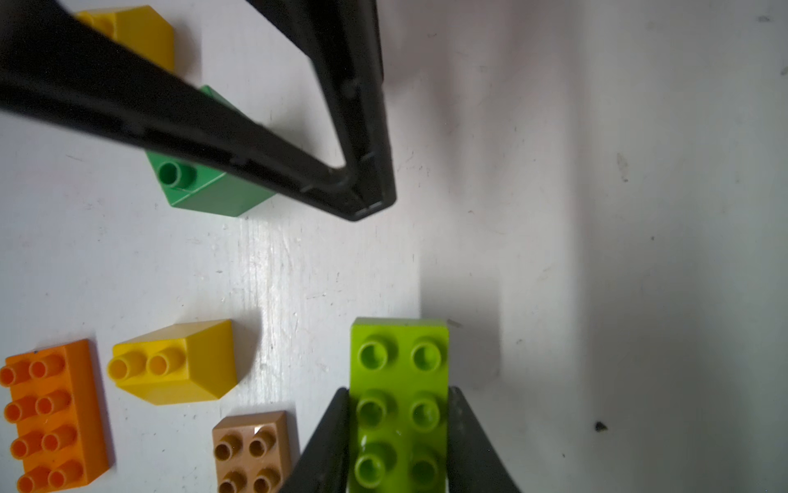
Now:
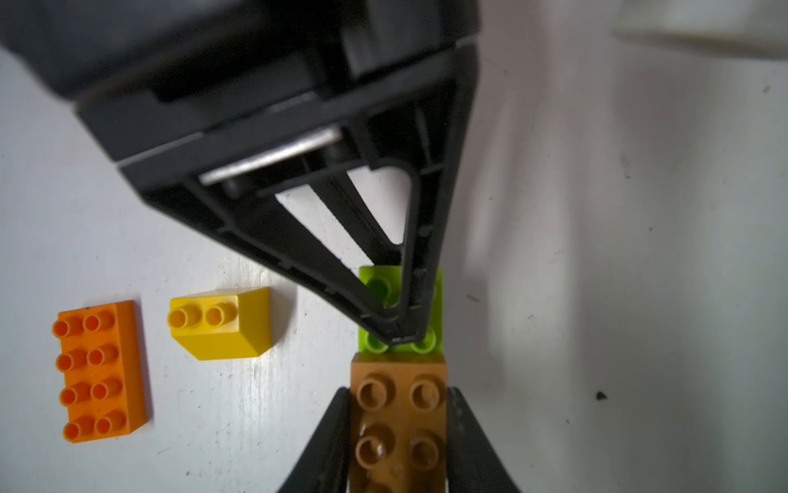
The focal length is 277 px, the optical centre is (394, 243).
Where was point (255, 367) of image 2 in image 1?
[221, 407]
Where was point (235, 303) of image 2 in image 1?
[183, 348]
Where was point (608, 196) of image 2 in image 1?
[605, 199]
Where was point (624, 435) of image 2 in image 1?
[629, 467]
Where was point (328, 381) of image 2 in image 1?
[302, 417]
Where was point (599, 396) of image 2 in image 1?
[598, 426]
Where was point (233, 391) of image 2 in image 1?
[198, 433]
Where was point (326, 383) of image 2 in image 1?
[300, 419]
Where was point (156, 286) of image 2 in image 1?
[111, 323]
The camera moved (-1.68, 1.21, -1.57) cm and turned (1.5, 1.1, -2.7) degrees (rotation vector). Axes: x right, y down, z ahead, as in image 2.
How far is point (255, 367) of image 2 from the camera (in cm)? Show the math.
Same point in image 1: (221, 407)
Lens distortion: small, but non-square pixels can throw off triangulation
Depth ≈ 14.7 cm
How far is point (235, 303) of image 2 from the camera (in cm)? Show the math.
Same point in image 1: (183, 348)
Lens distortion: small
Without the rotation = (183, 348) rotated by (-1.5, -1.1, 2.7) degrees = (167, 348)
Disparity in x = 167 - 235 = -68 px
Pixels from centre = 167 - 394 = -227 px
Depth = (focal length * move right - pixels from centre * move ahead) / disparity = (277 * (-1.68) - (-227) * (-1.57)) / (-68) = (-465.36 - 356.39) / (-68) = -821.75 / (-68) = 12.1 cm
